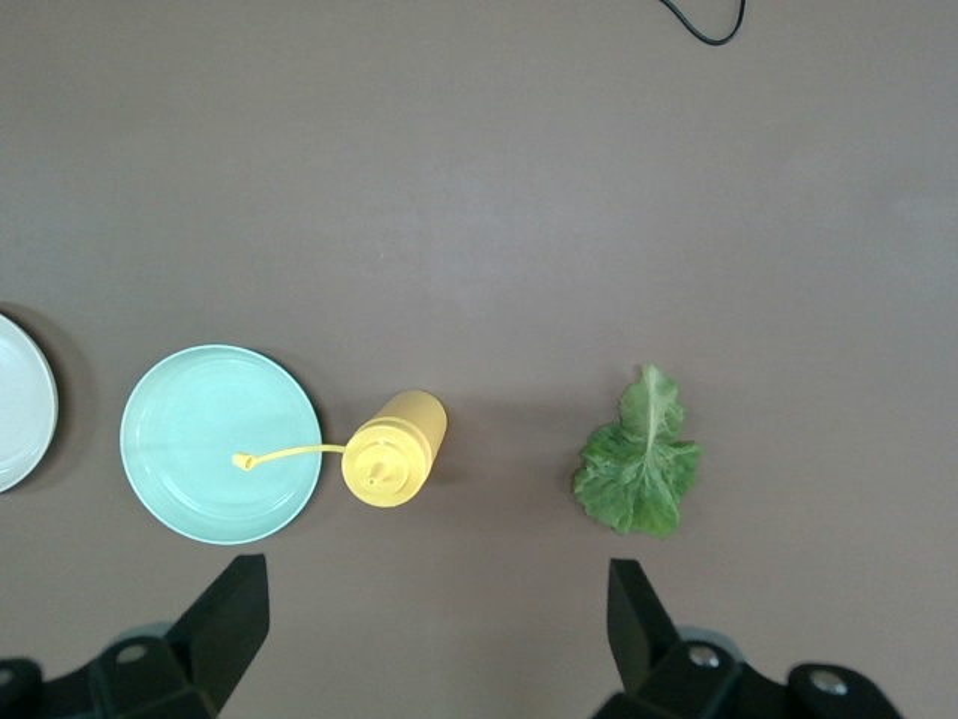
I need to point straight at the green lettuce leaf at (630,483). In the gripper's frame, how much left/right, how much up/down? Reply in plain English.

To line the gripper up with the green lettuce leaf at (630,483) in its own frame, it should move 15.9 centimetres right and 10.4 centimetres down.

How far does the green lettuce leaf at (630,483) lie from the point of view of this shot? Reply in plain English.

The camera is 56.4 centimetres from the green lettuce leaf at (630,483).

